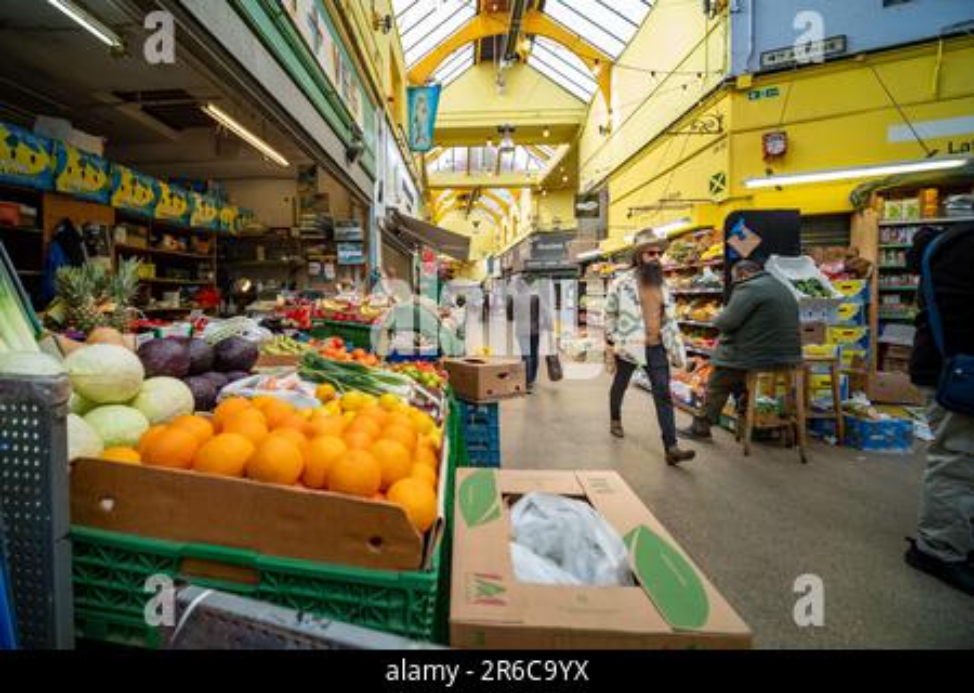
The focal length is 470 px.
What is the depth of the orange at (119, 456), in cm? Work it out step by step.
Endpoints: (103, 453), (141, 458)
True span ≈ 9.3 cm
Apparent span = √((141 - 103)² + (458 - 453)²) = 38 px
Depth = focal length × true span / apparent span = 470 × 9.3 / 38 = 115.0 cm
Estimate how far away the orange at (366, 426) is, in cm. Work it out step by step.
Endpoints: (351, 421), (381, 429)
True span ≈ 8.8 cm
Apparent span = √((381 - 351)² + (429 - 421)²) = 31 px
Depth = focal length × true span / apparent span = 470 × 8.8 / 31 = 133.4 cm
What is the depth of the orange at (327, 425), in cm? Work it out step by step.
Endpoints: (308, 426), (345, 425)
True span ≈ 9.9 cm
Apparent span = √((345 - 308)² + (426 - 425)²) = 37 px
Depth = focal length × true span / apparent span = 470 × 9.9 / 37 = 125.8 cm
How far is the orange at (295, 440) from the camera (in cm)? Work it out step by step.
Endpoints: (271, 431), (306, 454)
True span ≈ 10.0 cm
Apparent span = √((306 - 271)² + (454 - 431)²) = 42 px
Depth = focal length × true span / apparent span = 470 × 10.0 / 42 = 111.9 cm
